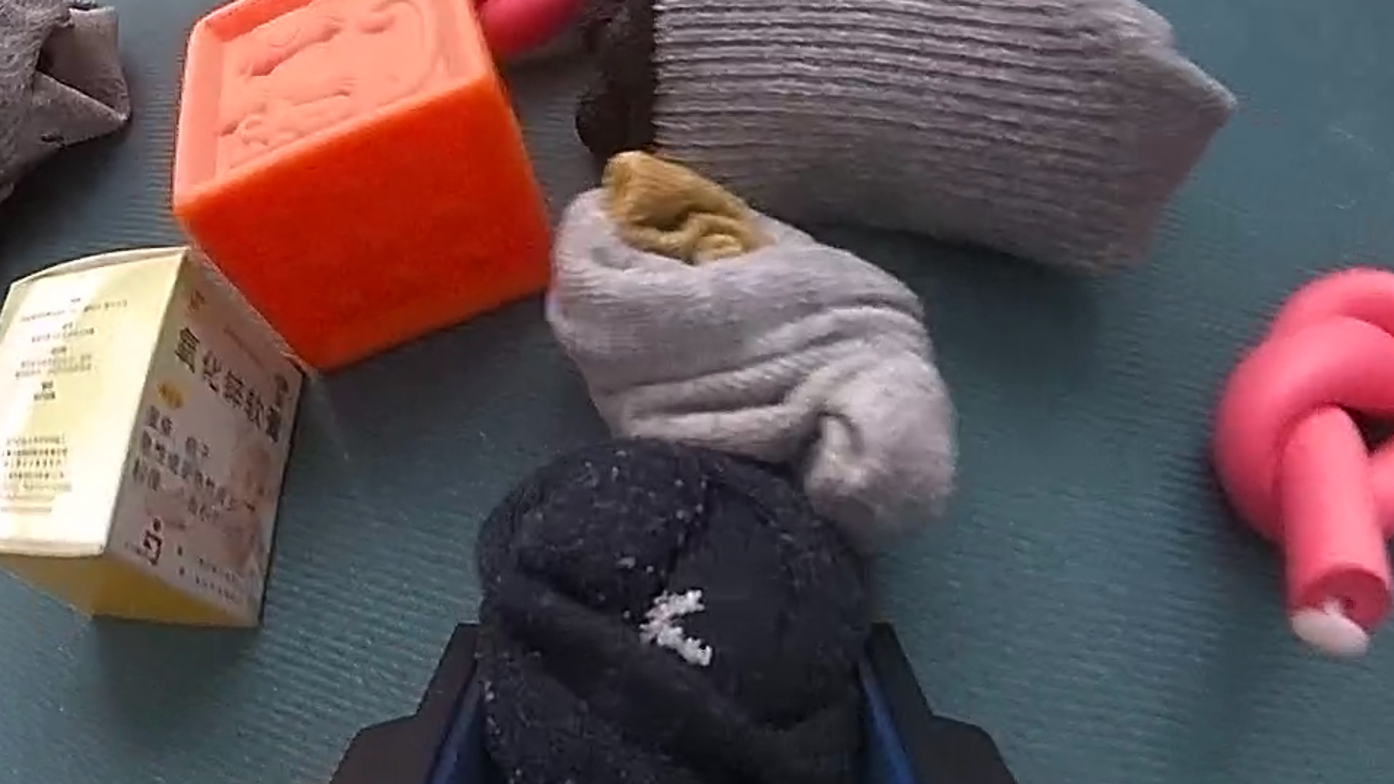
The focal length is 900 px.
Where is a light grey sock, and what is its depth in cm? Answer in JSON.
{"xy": [762, 340], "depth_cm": 11.7}
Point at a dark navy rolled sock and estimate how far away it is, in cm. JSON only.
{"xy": [675, 676], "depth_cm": 9.3}
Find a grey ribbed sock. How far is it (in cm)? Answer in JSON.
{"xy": [907, 92], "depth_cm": 12.4}
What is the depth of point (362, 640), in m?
0.140
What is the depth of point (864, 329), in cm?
11.7
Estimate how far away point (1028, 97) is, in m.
0.118
